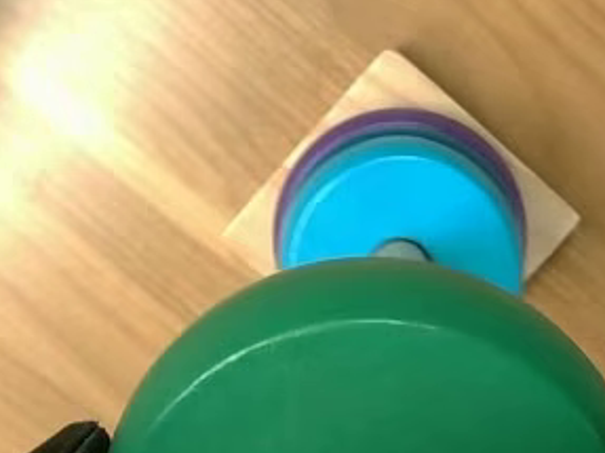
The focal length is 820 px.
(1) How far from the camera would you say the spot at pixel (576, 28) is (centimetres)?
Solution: Depth: 26.5 cm.
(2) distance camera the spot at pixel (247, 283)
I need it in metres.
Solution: Somewhere near 0.291 m.
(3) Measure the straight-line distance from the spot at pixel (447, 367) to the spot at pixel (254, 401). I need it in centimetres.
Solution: About 1.9 cm.
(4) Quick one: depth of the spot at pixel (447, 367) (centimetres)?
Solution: 7.9 cm or so.
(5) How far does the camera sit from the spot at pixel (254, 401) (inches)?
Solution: Depth: 3.2 in.
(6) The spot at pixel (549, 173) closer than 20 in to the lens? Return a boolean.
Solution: true
